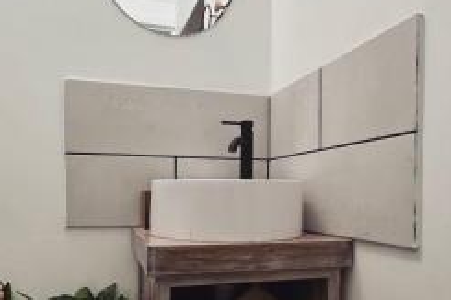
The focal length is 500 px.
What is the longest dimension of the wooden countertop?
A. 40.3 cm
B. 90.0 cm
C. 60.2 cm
A.
